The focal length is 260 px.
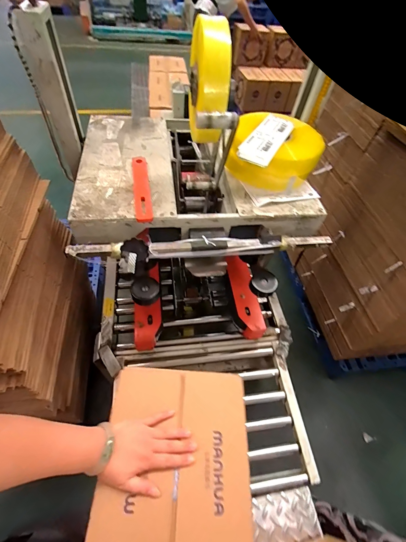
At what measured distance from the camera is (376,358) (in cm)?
138.5

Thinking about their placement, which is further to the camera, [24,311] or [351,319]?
[351,319]

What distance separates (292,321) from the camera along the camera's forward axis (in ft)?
5.346

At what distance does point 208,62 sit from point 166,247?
389mm

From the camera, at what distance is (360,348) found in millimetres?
1228

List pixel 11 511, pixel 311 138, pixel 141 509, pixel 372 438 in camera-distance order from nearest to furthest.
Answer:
pixel 141 509, pixel 311 138, pixel 11 511, pixel 372 438

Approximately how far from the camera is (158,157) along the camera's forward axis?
82.3cm

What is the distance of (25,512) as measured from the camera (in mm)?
941

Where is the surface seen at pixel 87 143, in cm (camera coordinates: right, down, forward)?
(-36.7, -40.5, 83.8)

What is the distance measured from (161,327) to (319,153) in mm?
756

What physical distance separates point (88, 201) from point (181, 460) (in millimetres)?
613

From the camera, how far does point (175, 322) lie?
102.4 cm

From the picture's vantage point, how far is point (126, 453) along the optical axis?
448 mm

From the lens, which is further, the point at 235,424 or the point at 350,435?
the point at 350,435

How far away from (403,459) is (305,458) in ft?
3.508

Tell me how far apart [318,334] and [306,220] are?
98.5 cm

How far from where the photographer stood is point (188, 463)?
0.479m

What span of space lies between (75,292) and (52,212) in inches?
12.13

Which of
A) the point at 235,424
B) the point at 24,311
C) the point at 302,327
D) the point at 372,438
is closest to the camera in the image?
the point at 235,424

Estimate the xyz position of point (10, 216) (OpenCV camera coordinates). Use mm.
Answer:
(-481, -135, 657)

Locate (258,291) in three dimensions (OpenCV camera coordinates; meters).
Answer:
(0.164, 0.060, 0.772)

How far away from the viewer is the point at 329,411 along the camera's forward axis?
139.6 centimetres

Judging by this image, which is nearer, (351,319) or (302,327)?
(351,319)
